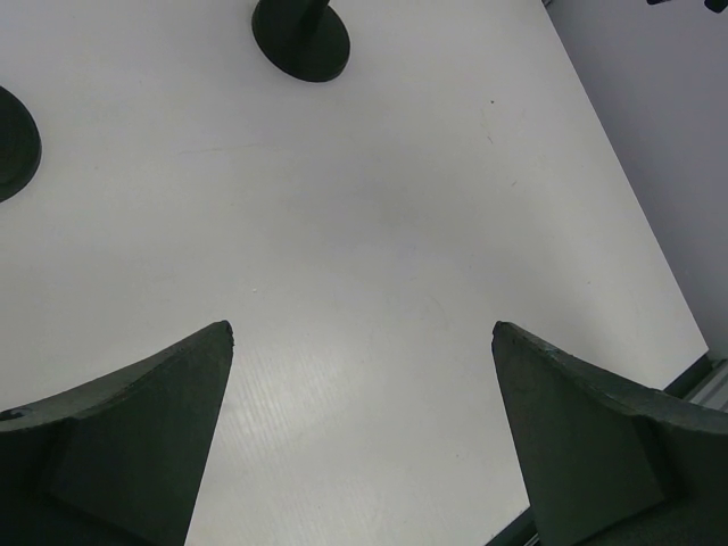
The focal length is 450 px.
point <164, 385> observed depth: 10.0 cm
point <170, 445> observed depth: 10.3 cm
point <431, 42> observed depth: 61.0 cm
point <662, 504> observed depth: 6.5 cm
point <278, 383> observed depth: 38.3 cm
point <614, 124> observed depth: 80.0 cm
